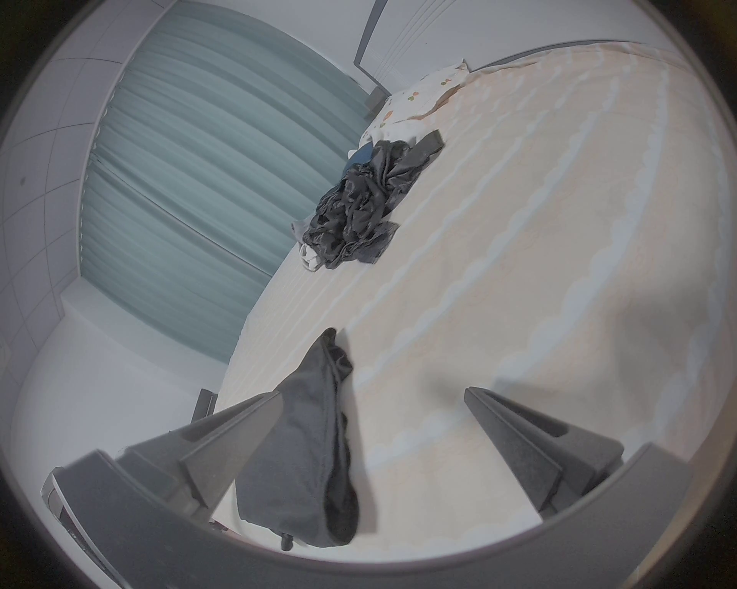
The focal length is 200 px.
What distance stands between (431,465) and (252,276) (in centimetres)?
198.5

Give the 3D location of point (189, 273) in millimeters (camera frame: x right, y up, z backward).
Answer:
(-1722, 209, -1504)

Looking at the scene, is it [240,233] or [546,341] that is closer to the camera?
[546,341]

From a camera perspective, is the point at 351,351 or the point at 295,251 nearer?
the point at 351,351

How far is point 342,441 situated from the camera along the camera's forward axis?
0.14m

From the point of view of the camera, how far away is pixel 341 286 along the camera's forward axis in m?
0.33

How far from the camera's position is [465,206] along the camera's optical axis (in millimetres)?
191

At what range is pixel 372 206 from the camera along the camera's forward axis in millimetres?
337

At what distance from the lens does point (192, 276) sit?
153.2cm

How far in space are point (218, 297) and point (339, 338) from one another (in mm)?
2092

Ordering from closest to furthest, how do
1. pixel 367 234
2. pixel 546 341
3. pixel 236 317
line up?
pixel 546 341, pixel 367 234, pixel 236 317

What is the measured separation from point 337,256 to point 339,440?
0.996ft

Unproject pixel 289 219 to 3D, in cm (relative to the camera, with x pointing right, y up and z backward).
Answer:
(-64.3, 61.4, -149.6)

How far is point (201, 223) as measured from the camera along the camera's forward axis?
4.335ft

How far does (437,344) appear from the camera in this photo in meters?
0.14

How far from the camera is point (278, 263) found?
1697mm

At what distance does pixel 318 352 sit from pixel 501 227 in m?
0.23

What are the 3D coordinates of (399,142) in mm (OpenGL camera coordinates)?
(59, 282, -311)

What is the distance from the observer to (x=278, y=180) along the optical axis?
4.303 feet

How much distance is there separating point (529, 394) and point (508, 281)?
0.07m

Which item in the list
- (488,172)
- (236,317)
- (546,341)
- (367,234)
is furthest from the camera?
(236,317)

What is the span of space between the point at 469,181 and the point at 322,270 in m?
0.35

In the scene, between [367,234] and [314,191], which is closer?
[367,234]
